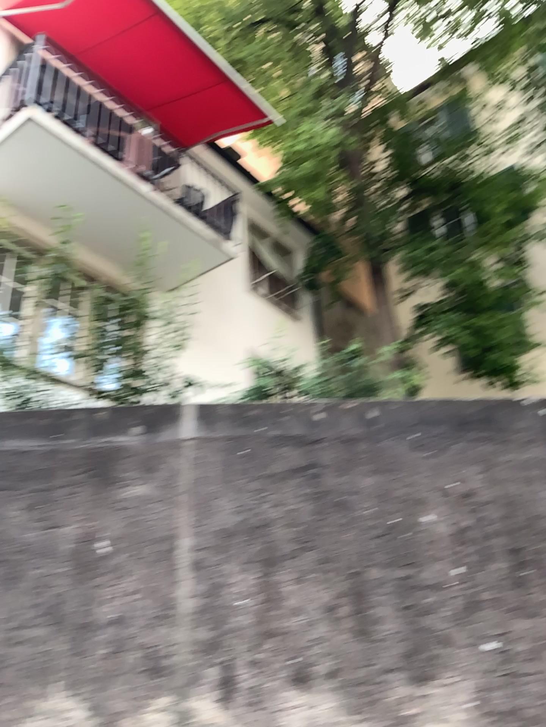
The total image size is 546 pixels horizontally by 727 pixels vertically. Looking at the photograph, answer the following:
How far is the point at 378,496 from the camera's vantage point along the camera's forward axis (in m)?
2.23

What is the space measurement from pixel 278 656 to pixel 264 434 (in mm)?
756

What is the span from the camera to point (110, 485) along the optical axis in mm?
2172

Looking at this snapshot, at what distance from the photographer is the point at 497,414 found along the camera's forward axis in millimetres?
2420

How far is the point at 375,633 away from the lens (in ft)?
6.54

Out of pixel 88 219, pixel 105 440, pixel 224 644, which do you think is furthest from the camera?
pixel 88 219

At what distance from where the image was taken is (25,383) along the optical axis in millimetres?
4387

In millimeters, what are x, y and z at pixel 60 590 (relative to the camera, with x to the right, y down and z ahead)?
(-700, 749, 1994)

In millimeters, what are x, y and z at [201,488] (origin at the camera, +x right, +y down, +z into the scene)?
(-259, 455, 2189)

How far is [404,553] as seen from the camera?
214 centimetres

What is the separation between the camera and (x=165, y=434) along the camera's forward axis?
2275mm

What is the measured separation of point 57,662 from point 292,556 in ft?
2.65

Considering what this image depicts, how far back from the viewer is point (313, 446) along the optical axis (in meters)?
2.30

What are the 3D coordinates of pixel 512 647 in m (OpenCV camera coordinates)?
(0.78, 0.94, 2.01)

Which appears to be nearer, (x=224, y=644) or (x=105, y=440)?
(x=224, y=644)

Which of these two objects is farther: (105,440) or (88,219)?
(88,219)

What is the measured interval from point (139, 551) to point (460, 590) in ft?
3.62

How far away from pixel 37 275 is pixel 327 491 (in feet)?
11.3

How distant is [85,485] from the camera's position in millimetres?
2166

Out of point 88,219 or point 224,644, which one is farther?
point 88,219

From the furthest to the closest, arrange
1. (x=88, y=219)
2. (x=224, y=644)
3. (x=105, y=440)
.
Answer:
1. (x=88, y=219)
2. (x=105, y=440)
3. (x=224, y=644)

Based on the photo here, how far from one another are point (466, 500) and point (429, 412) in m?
0.36

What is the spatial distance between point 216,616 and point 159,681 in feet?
0.82
